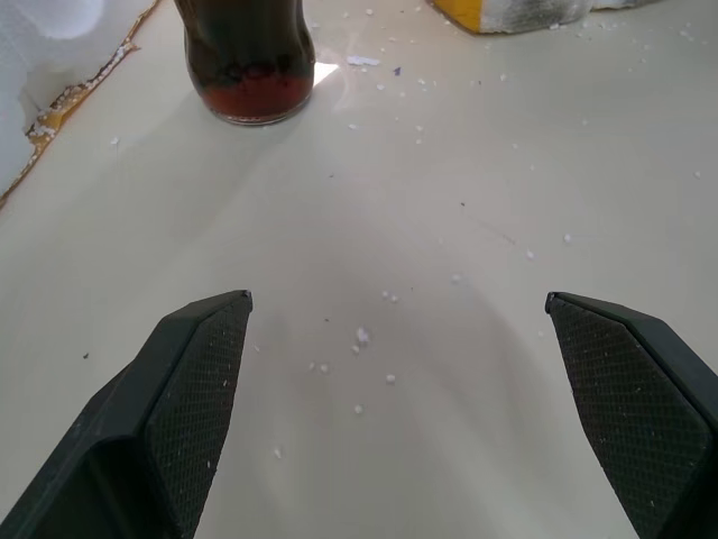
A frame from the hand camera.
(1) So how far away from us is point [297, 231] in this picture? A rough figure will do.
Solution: approximately 7 inches
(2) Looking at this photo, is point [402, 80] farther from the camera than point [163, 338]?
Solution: yes
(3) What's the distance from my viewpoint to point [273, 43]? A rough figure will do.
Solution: approximately 7 inches
